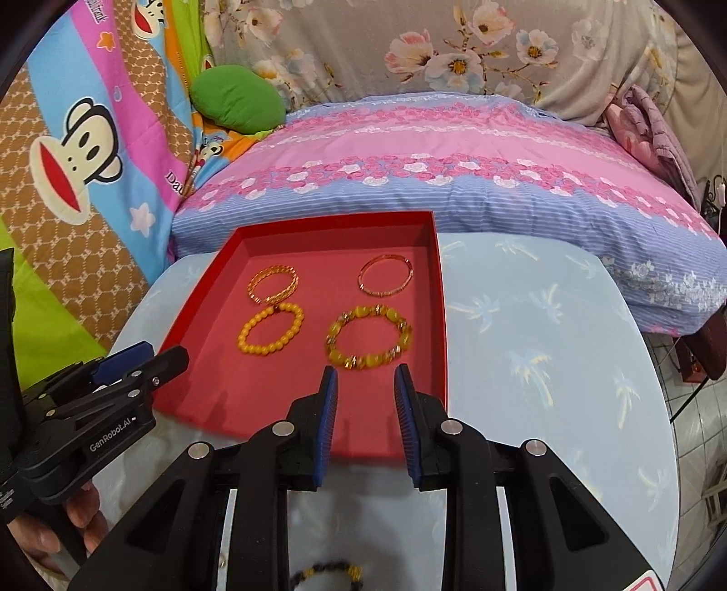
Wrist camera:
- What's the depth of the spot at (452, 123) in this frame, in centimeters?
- 58.1 centimeters
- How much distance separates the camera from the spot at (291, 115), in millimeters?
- 852 millimeters
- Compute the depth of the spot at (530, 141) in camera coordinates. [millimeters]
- 489 millimeters
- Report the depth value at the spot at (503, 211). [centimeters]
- 32.6 centimeters
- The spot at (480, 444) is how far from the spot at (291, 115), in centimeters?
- 112.7 centimeters
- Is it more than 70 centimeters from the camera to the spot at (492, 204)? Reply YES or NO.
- NO
